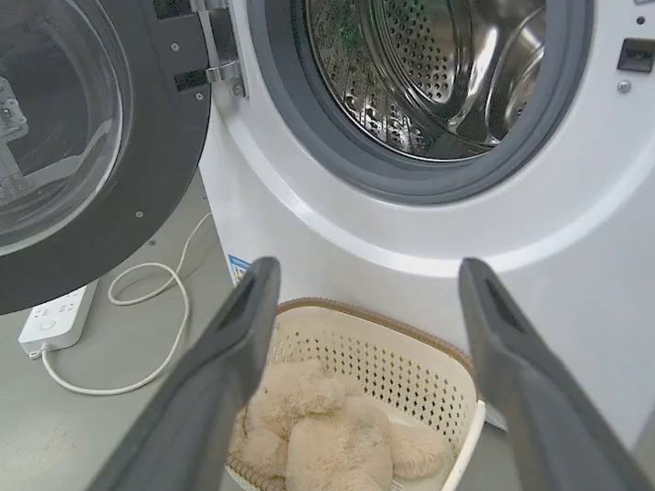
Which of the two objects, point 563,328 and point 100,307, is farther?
point 100,307

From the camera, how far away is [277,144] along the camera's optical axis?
557 millimetres

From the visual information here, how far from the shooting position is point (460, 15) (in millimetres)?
692

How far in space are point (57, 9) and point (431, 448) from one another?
584mm

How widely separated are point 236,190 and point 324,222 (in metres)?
0.143

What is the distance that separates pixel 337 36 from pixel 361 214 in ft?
0.818

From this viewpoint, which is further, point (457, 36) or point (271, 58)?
point (457, 36)

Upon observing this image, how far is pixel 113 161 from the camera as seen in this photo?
18.41 inches

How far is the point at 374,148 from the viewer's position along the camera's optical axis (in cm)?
52.2

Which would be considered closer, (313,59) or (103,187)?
(103,187)

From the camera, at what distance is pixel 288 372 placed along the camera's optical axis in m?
0.539

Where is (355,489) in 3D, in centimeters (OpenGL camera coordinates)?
(2.8, -24.5, -44.6)

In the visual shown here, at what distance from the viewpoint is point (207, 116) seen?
523 mm

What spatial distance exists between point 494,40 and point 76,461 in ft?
2.834

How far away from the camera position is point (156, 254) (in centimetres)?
101.6

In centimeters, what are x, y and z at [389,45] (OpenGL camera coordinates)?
(10.1, 32.9, -72.5)

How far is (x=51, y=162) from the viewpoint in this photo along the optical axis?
0.432 meters
